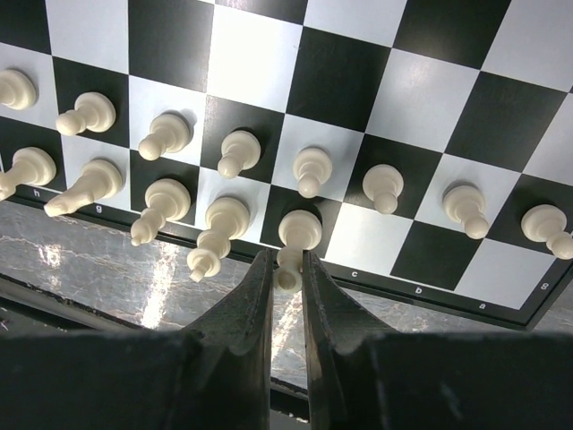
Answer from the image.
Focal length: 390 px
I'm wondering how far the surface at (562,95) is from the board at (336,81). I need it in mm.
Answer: Approx. 79 mm.
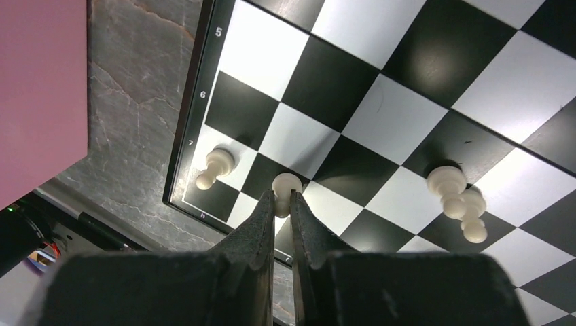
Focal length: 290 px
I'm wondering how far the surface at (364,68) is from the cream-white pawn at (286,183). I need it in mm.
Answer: Approx. 67 mm.
